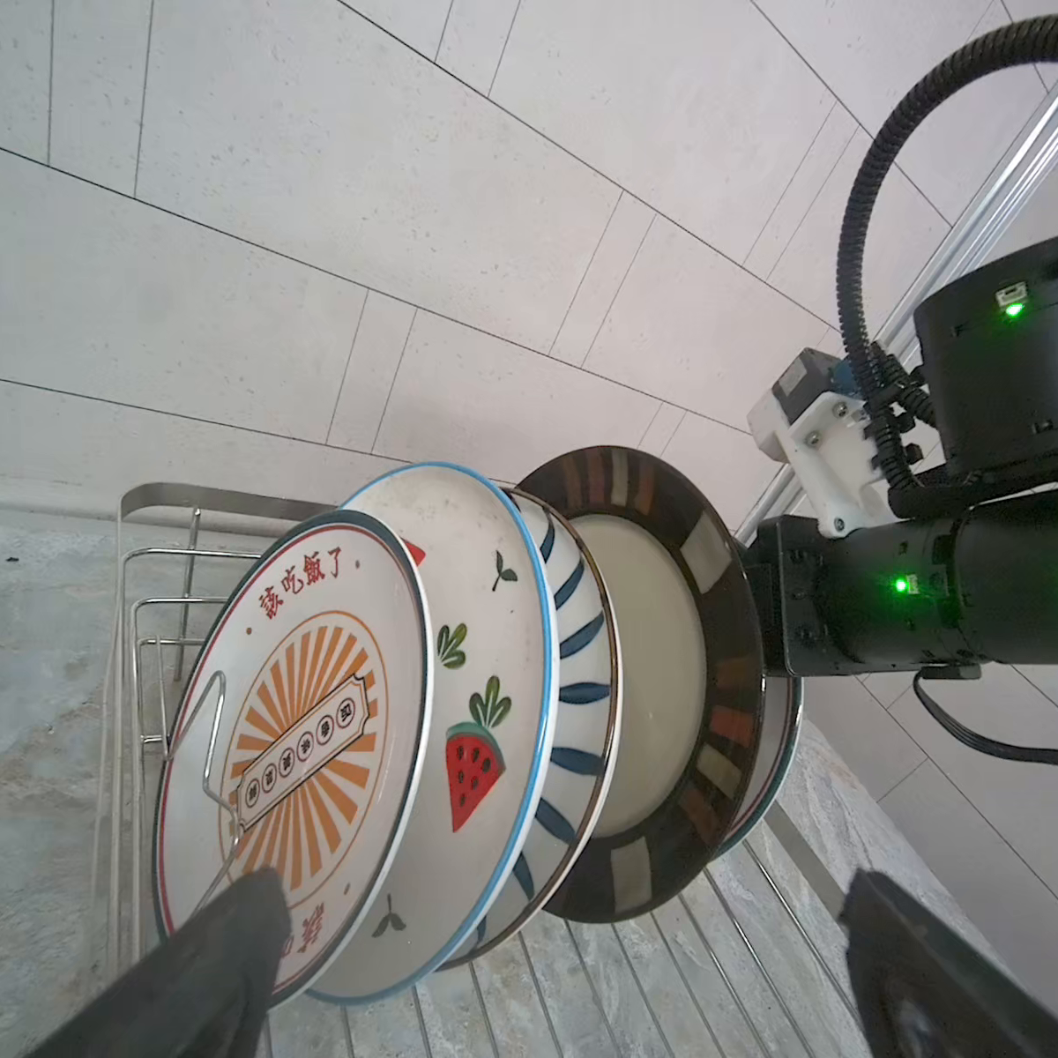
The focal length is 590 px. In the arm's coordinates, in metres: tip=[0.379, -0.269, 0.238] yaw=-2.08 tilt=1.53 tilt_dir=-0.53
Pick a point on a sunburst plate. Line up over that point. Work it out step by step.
Sunburst plate: at (310, 724)
Spot straight below the gripper: below the picture
Error right in the picture ~ -0.054 m
Error up in the picture ~ 0.128 m
Picture right, in the arm's axes = (cos(yaw), sin(yaw)) = (cos(-2.08), sin(-2.08)) = (-0.487, -0.873)
Picture up, in the arm's axes = (-sin(yaw), cos(yaw)) = (0.873, -0.487)
Move = error right * picture right + error up * picture up = -0.054 * (-0.487, -0.873) + 0.128 * (0.873, -0.487) = (0.138, -0.015) m
Target = tip + move = (0.379, -0.269) + (0.138, -0.015) = (0.517, -0.284) m
Distance to move = sqrt(0.138**2 + (-0.015)**2) = 0.139 m
Lined up before the move (within 0.02 m)? 0.139 >= 0.02, so no
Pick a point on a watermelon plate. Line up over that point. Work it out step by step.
Watermelon plate: at (489, 631)
Spot straight below the gripper: below the picture
Error right in the picture ~ -0.003 m
Error up in the picture ~ 0.138 m
Picture right, in the arm's axes = (cos(yaw), sin(yaw)) = (cos(-2.08), sin(-2.08)) = (-0.487, -0.873)
Picture up, in the arm's axes = (-sin(yaw), cos(yaw)) = (0.873, -0.487)
Move = error right * picture right + error up * picture up = -0.003 * (-0.487, -0.873) + 0.138 * (0.873, -0.487) = (0.122, -0.065) m
Target = tip + move = (0.379, -0.269) + (0.122, -0.065) = (0.501, -0.334) m
Distance to move = sqrt(0.122**2 + (-0.065)**2) = 0.138 m
Lined up before the move (within 0.02 m)? 0.138 >= 0.02, so no
